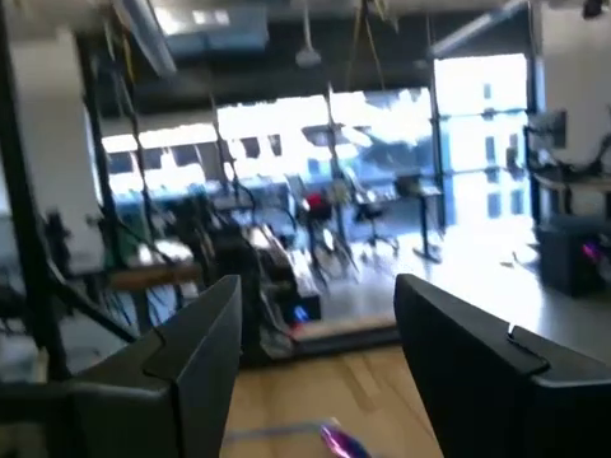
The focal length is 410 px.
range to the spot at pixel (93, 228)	2.61 m.
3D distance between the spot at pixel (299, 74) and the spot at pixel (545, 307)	3.04 m.
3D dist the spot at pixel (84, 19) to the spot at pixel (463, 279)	4.10 m.
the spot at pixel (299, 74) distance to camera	4.23 m.
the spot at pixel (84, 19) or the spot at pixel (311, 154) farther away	The spot at pixel (311, 154).
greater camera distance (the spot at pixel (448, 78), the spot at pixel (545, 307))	The spot at pixel (448, 78).
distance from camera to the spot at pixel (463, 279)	3.97 m.
